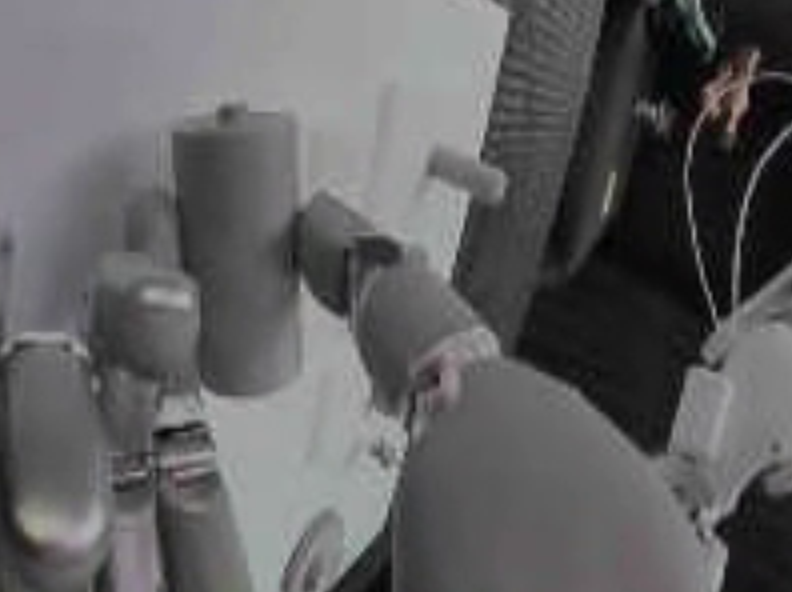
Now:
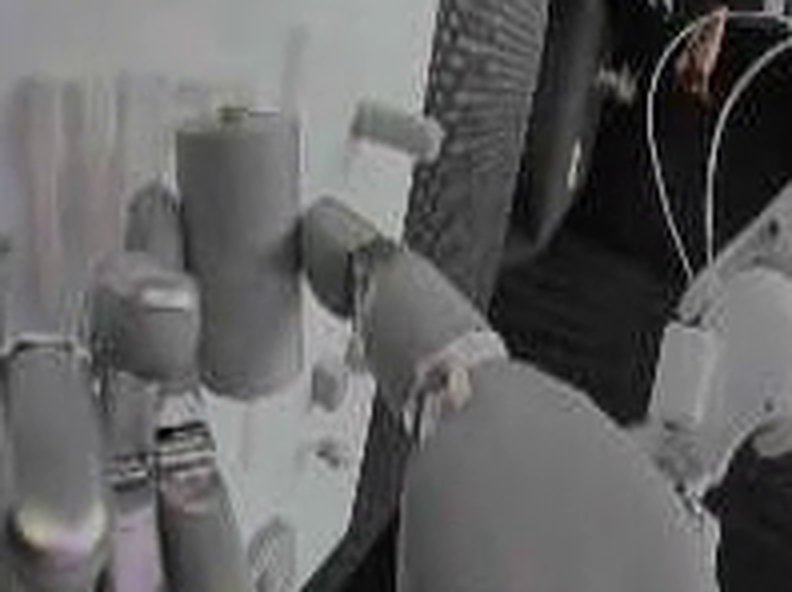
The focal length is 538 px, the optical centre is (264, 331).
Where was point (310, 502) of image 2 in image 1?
[354, 503]
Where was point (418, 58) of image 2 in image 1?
[480, 103]
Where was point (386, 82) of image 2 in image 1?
[452, 126]
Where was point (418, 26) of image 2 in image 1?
[482, 74]
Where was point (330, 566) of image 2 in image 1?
[363, 566]
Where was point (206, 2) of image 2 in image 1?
[317, 57]
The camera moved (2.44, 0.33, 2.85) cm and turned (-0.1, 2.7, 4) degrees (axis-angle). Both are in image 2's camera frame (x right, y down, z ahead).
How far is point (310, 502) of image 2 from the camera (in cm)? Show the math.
Match in image 1: (354, 503)
Lens distortion: too large to triangulate
Estimated depth ≈ 37.5 cm
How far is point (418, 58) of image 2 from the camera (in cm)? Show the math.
Match in image 1: (480, 103)
Lens distortion: too large to triangulate
Estimated depth ≈ 30.2 cm
